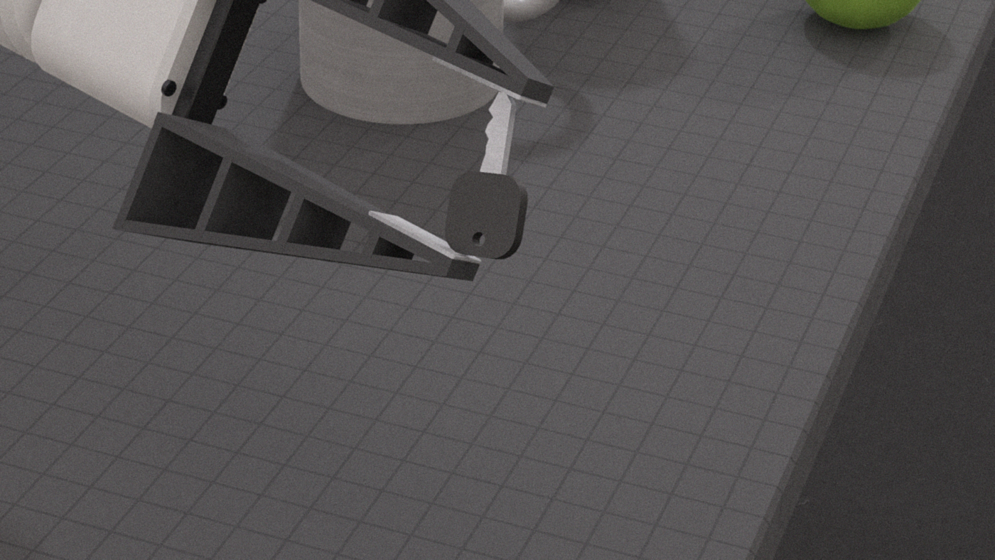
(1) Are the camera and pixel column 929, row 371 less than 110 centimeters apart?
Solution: no
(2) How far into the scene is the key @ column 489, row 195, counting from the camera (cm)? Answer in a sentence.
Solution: The camera's distance to the key @ column 489, row 195 comes out to 55.8 centimeters.
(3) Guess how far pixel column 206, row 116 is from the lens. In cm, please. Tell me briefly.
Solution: The depth at pixel column 206, row 116 is 61.8 centimeters.
